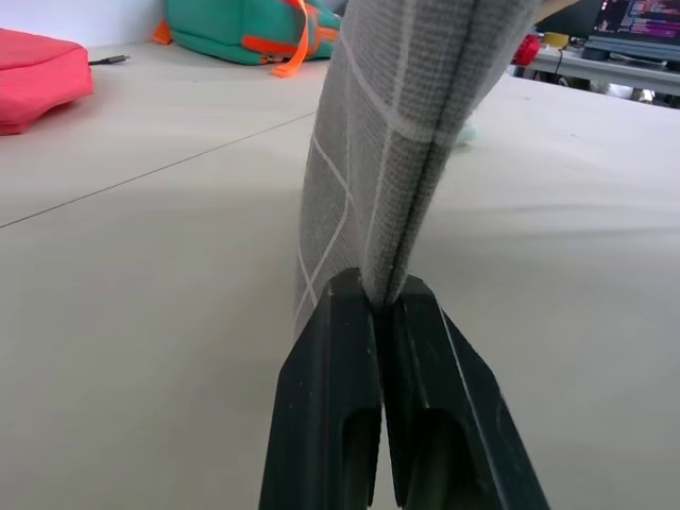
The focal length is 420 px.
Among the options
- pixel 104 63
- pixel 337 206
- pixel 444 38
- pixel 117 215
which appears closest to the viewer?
pixel 444 38

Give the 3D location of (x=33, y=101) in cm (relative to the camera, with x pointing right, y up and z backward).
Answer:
(-22.9, 11.8, -31.1)

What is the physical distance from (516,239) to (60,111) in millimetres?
388

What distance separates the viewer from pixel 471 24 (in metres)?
0.054

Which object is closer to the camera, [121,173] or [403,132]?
[403,132]

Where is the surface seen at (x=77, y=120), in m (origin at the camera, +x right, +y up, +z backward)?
(-0.220, 0.116, -0.349)

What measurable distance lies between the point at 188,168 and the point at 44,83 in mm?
164

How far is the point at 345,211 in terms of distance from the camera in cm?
10.3

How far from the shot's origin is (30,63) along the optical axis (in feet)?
1.132

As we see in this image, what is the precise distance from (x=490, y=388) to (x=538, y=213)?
242 millimetres

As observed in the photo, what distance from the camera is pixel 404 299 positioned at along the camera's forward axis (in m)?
0.071

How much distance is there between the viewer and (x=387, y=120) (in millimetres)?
64

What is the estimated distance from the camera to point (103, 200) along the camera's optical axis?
0.243 meters

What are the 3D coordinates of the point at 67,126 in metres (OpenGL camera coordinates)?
(-0.218, 0.106, -0.333)

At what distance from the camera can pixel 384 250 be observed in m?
0.069

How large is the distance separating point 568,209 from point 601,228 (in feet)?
0.087

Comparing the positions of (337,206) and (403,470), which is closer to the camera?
(403,470)

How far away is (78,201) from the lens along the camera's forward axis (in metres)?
0.239

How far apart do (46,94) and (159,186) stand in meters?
0.158

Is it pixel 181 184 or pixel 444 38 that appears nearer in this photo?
pixel 444 38

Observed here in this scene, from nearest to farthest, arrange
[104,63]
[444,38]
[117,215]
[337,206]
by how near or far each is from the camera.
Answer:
[444,38], [337,206], [117,215], [104,63]

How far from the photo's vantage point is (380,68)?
0.067 m

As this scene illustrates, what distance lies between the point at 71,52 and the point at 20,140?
149mm
